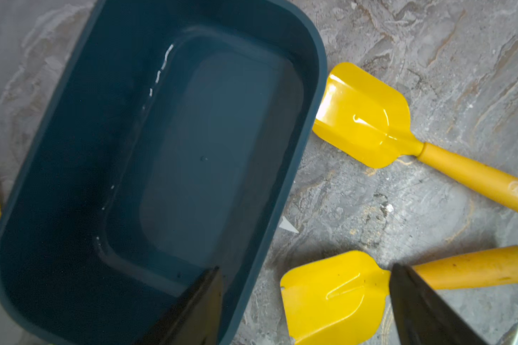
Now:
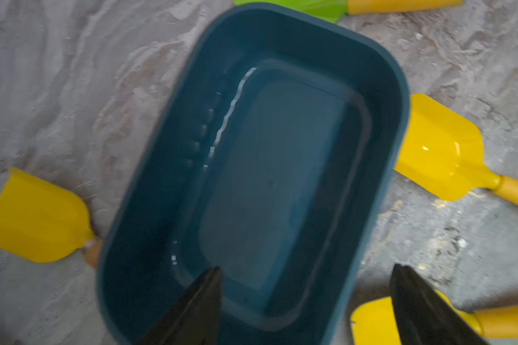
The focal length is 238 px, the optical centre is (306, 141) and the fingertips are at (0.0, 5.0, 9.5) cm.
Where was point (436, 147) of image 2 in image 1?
[367, 117]
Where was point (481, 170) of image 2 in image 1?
[408, 138]
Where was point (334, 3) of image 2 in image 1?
out of view
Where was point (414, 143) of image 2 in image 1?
[345, 114]
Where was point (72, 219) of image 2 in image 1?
out of view
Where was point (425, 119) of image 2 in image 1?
[355, 89]
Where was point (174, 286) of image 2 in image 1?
[98, 267]
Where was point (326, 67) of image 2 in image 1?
[256, 35]
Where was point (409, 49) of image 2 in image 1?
[344, 18]
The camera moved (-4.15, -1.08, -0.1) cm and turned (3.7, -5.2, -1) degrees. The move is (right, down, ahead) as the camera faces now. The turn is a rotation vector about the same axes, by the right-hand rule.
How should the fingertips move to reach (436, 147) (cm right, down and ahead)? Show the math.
Match in image 1: (367, 117)
Lens distortion: small
Without the rotation = (367, 117) rotated by (-3.7, 5.2, 1) degrees = (391, 133)
Shift in x = 391 - 436 = -45 px
Pixels from centre = 391 - 306 = 85 px
Depth = (focal length × move right - pixels from centre × move ahead) / shift = (238 × (-4.15) - 85 × (-0.1)) / (-45) = (-987.7 - (-8.5)) / (-45) = -979.2 / (-45) = 21.8 cm
Right of the camera = (x - centre x) × depth / focal length = (436 - 306) × 21.8 / 238 = 11.9 cm
Down from the camera = (y - centre y) × depth / focal length = (147 - 141) × 21.8 / 238 = 0.5 cm
Offset = (right, down, depth) - fingertips = (11.9, 0.5, 21.8) - (0.0, 5.0, 9.5) = (11.9, -4.5, 12.3) cm
Would the fingertips close on that exact spot? no
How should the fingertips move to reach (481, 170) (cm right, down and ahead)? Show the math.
Match in image 1: (408, 138)
Lens distortion: small
Without the rotation = (408, 138) rotated by (-3.7, 5.2, 1) degrees = (435, 156)
Shift in x = 435 - 481 = -46 px
Pixels from centre = 435 - 306 = 129 px
Depth = (focal length × move right - pixels from centre × move ahead) / shift = (238 × (-4.15) - 129 × (-0.1)) / (-46) = (-987.7 - (-12.9)) / (-46) = -974.8 / (-46) = 21.2 cm
Right of the camera ≈ 15.6 cm
Down from the camera ≈ 2.4 cm
Offset = (right, down, depth) - fingertips = (15.6, 2.4, 21.2) - (0.0, 5.0, 9.5) = (15.6, -2.6, 11.7) cm
Would the fingertips close on that exact spot? no
